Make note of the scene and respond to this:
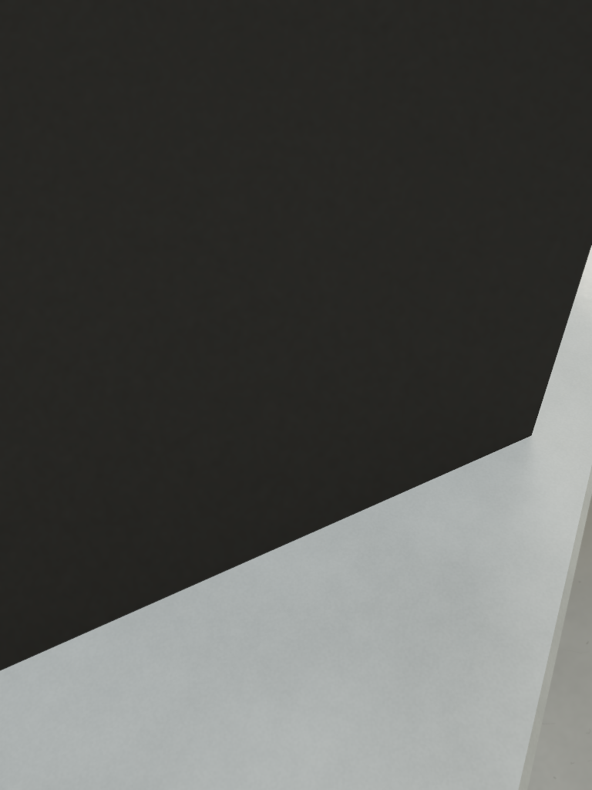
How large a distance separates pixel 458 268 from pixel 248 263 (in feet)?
0.175

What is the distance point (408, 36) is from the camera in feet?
0.390

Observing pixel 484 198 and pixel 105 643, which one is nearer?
pixel 484 198

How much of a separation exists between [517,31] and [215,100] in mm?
59

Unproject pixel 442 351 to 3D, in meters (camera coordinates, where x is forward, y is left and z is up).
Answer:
(0.176, -0.036, 0.011)

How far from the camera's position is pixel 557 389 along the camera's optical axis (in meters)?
0.241

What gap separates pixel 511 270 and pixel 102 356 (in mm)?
98

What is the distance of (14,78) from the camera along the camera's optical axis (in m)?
0.095

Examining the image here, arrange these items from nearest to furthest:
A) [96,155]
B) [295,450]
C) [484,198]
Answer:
[96,155]
[484,198]
[295,450]

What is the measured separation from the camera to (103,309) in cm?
12.3

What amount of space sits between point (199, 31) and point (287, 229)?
0.125 ft

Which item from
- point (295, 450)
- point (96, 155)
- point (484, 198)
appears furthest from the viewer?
point (295, 450)

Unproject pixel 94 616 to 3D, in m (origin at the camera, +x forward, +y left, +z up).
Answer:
(0.175, 0.049, -0.054)

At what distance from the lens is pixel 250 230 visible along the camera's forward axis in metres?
0.127

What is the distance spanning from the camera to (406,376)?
0.176 meters

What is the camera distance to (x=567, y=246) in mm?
175

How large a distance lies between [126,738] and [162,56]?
0.138 metres

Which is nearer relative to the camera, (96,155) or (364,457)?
(96,155)

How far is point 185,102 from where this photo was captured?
0.353 ft

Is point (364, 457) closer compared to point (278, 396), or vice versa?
point (278, 396)

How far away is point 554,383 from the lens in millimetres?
244

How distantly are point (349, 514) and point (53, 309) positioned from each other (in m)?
0.111

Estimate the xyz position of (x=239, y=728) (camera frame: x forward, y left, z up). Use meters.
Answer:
(0.160, 0.013, -0.074)
